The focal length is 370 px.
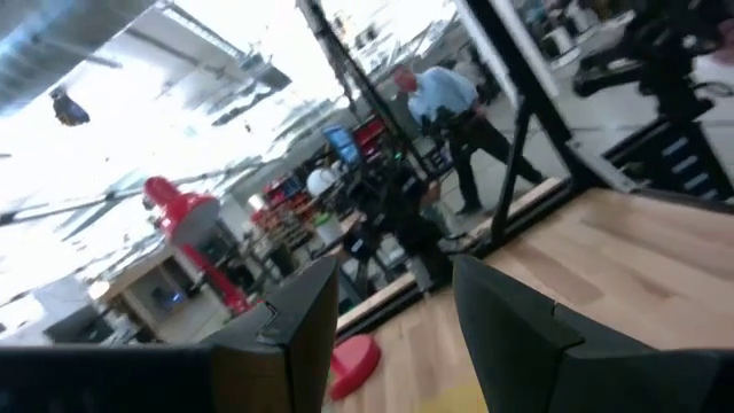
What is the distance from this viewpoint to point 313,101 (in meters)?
4.663

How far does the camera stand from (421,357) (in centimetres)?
61.7

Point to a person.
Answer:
[453,109]

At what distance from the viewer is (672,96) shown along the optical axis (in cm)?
77.6

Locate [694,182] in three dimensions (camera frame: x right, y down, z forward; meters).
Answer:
(0.686, -0.056, 0.776)

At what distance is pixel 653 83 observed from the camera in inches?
31.43

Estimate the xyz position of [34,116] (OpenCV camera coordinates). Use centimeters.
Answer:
(-319.7, -89.0, 350.5)

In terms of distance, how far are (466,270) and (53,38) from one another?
13.066 ft

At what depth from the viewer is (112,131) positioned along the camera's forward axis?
4221 millimetres

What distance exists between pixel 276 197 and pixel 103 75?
218.1 cm

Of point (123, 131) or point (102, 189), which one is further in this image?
point (102, 189)

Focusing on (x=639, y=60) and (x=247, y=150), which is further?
(x=247, y=150)

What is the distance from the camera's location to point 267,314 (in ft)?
0.226

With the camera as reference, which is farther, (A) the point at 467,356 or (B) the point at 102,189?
(B) the point at 102,189

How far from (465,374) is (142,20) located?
438.0 cm

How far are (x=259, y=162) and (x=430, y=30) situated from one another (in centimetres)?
260.6

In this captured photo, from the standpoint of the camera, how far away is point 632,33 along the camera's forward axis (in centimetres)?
79.1

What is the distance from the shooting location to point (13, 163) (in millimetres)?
3696
